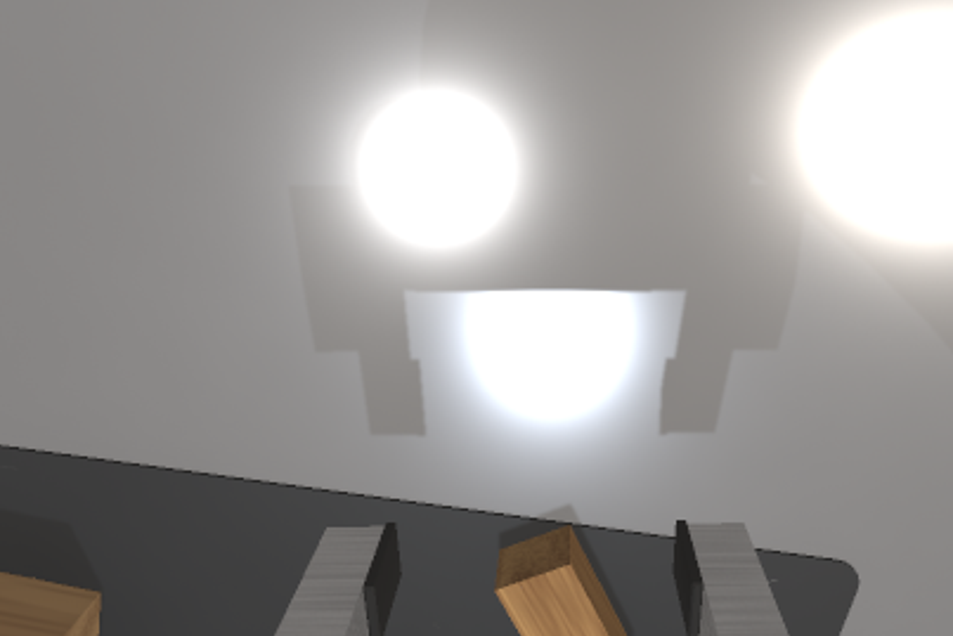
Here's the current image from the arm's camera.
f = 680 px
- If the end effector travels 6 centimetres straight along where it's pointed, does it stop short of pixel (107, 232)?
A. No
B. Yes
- A. No
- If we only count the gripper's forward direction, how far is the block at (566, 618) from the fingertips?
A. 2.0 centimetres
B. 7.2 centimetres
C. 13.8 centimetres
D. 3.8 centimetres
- A. 2.0 centimetres
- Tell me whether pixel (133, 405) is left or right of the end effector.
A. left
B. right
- A. left
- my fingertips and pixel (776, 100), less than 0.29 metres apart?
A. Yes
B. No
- A. Yes
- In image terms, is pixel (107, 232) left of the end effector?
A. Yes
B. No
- A. Yes
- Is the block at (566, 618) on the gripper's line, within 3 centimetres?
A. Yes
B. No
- B. No
